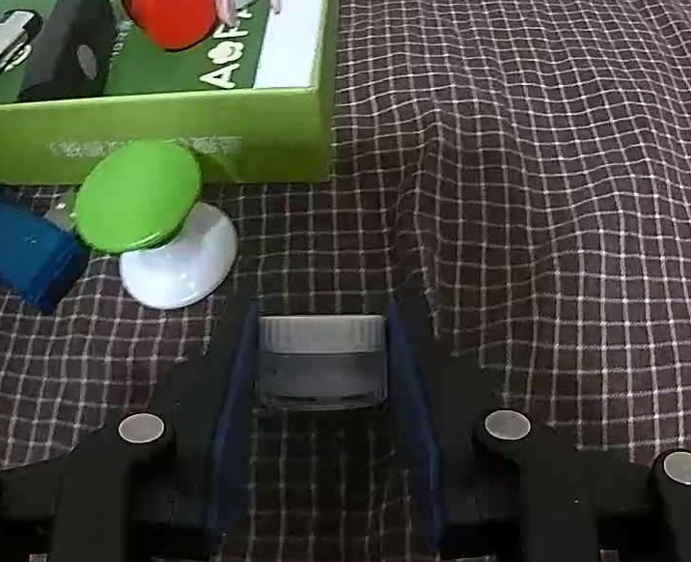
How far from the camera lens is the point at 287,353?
11.8cm

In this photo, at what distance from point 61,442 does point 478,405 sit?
0.102 meters

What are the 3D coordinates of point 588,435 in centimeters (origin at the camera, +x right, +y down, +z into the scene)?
(5.5, 3.7, 12.6)

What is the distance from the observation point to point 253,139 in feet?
0.491

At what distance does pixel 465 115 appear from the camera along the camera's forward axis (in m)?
0.173

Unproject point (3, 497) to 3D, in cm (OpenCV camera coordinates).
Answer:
(-4.6, 3.3, 7.0)

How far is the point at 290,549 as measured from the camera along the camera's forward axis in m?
0.118

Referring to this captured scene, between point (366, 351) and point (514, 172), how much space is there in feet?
0.255

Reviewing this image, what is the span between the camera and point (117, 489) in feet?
0.229

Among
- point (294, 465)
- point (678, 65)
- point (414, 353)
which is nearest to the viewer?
point (414, 353)

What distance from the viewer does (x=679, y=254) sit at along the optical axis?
14.5 centimetres

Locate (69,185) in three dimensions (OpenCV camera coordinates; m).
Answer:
(-0.088, -0.028, 0.174)

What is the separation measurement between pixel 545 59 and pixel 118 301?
16.1cm

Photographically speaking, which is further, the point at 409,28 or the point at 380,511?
the point at 409,28

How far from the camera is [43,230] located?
150 millimetres

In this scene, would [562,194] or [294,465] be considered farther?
[562,194]

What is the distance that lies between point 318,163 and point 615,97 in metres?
0.101

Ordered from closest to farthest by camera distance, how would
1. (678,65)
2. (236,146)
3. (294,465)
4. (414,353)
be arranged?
(414,353) < (294,465) < (236,146) < (678,65)

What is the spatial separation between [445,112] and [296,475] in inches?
4.42

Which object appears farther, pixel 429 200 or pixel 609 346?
pixel 429 200

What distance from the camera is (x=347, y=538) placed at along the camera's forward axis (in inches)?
4.66

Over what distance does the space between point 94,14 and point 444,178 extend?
0.139 m

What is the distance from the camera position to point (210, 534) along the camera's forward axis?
0.234ft
